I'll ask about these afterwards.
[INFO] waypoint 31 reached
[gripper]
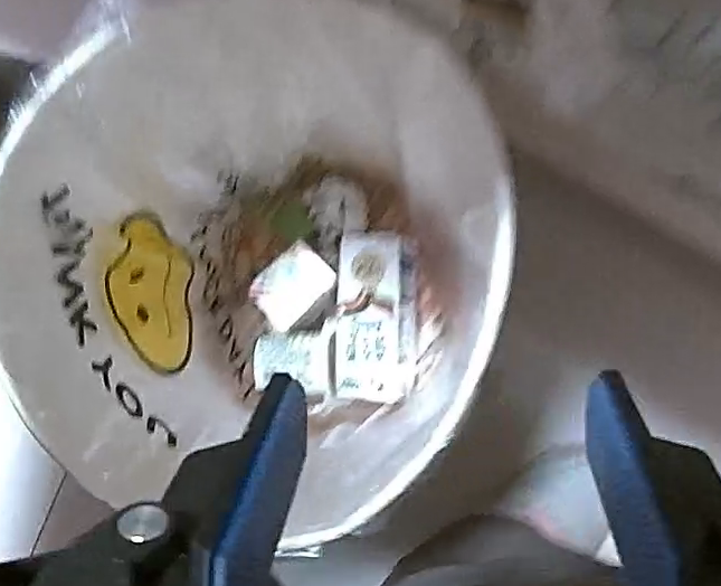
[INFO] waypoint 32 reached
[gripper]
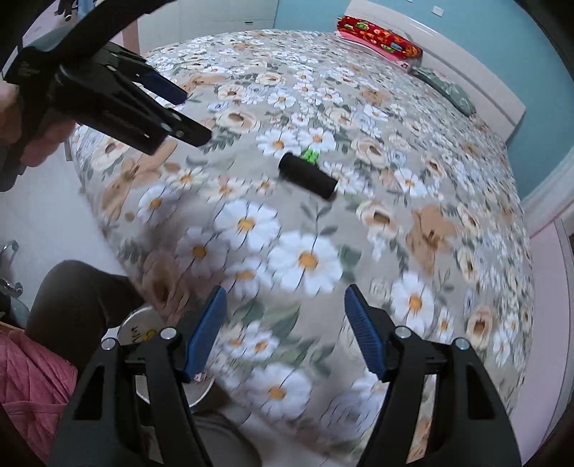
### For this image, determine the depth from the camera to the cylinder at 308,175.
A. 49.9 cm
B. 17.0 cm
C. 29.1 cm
C. 29.1 cm

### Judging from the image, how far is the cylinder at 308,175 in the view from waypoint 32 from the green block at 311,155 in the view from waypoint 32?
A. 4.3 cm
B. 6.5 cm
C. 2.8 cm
B. 6.5 cm

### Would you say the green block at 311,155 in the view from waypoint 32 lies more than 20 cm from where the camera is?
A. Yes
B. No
A. Yes

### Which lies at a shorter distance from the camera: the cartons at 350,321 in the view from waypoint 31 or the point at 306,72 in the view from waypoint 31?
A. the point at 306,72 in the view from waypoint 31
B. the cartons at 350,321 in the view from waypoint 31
A. the point at 306,72 in the view from waypoint 31

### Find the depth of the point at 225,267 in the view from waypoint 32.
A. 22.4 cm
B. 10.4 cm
A. 22.4 cm

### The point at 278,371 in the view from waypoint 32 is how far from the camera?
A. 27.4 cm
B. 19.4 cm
B. 19.4 cm

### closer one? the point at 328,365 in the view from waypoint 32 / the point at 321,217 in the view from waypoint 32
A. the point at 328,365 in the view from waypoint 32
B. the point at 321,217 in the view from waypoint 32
A. the point at 328,365 in the view from waypoint 32

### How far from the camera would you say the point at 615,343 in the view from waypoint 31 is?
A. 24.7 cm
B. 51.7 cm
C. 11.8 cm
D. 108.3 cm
B. 51.7 cm

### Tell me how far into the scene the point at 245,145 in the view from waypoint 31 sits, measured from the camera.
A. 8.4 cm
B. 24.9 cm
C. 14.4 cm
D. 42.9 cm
D. 42.9 cm

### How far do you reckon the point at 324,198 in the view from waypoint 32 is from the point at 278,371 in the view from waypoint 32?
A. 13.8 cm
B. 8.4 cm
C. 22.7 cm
C. 22.7 cm

